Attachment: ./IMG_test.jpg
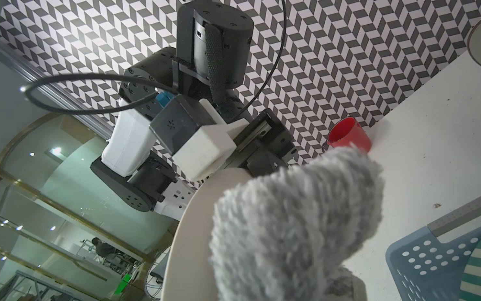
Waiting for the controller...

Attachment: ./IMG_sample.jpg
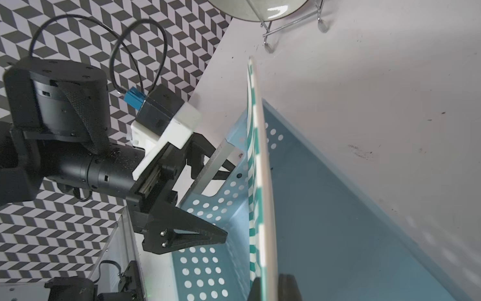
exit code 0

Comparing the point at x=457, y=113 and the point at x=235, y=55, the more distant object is the point at x=235, y=55.
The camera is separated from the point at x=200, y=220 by 0.250 m.
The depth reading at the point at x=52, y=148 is 0.242 m.
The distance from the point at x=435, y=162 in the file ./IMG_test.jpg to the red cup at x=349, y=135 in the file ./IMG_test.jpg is 0.195 m.
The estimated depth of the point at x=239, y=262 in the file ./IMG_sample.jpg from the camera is 0.285 m.
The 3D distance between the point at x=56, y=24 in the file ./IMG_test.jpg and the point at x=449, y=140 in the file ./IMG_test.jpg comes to 0.946 m.
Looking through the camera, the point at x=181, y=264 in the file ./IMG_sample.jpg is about 0.251 m away.
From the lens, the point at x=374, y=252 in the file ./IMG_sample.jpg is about 0.188 m away.
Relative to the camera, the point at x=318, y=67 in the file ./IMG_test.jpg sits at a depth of 0.602 m.
